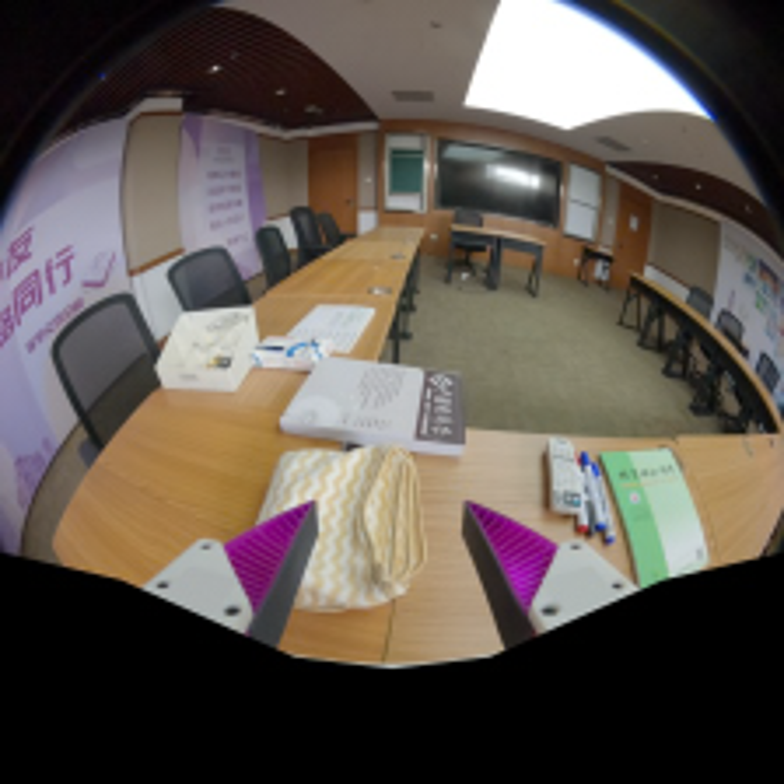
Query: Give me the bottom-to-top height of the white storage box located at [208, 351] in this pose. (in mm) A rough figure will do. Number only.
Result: 103
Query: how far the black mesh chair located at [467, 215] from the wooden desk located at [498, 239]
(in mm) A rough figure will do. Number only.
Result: 1157
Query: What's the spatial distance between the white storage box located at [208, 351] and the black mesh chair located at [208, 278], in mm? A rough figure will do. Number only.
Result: 990
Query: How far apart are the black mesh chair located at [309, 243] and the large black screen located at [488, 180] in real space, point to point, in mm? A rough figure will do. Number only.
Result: 3891
